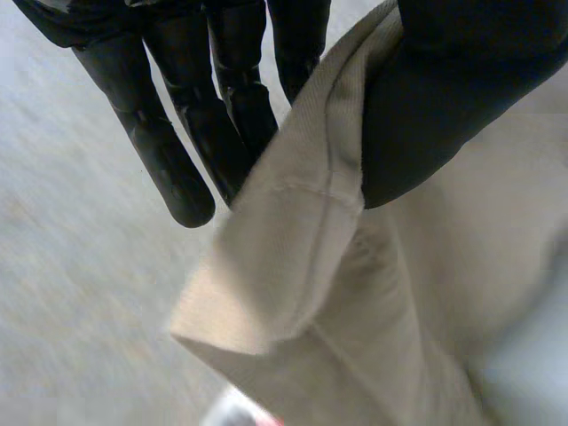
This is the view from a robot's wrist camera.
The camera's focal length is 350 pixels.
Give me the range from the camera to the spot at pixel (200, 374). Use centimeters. approximately 52.9 cm
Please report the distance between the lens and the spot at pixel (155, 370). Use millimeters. approximately 512 mm
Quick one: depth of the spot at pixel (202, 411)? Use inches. approximately 20.6 in
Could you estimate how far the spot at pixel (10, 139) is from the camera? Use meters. approximately 0.493 m
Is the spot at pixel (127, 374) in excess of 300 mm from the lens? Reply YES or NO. YES
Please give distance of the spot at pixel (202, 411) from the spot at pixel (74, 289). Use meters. approximately 0.261 m
